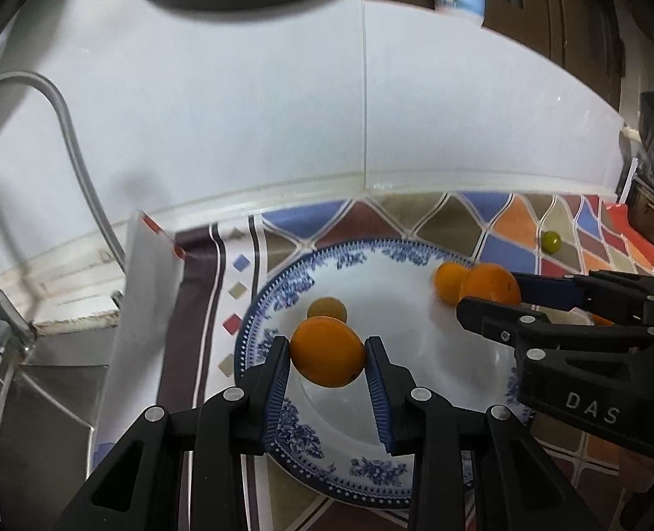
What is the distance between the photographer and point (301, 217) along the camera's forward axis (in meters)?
0.247

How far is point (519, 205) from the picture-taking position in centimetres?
28.0

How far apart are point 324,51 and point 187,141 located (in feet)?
0.474

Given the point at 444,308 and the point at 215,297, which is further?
the point at 215,297

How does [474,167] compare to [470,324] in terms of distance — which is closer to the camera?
[470,324]

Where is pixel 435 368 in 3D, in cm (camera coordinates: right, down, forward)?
(7.2, 6.8, 16.0)

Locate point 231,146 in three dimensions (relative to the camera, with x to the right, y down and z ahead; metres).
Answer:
(-0.087, -0.109, 0.219)

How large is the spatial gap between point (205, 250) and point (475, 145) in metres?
0.322

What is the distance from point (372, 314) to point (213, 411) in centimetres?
15.1

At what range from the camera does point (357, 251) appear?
0.244 metres

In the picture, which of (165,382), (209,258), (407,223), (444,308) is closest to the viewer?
(165,382)

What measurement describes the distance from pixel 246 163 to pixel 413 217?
175 mm

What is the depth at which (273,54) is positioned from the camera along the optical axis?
0.173m

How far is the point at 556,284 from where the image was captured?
134 millimetres

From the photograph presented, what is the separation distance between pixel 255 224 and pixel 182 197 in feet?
0.278

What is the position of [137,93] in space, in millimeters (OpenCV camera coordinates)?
(-167, -154, 159)

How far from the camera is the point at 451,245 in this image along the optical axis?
0.864 ft

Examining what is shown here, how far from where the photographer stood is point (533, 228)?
290 millimetres

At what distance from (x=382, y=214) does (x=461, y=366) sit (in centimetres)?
16.2

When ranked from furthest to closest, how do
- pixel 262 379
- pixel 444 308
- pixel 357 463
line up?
pixel 444 308 → pixel 357 463 → pixel 262 379

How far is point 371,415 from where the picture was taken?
0.457 ft

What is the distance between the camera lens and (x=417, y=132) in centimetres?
24.5

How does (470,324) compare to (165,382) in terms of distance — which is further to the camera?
(165,382)
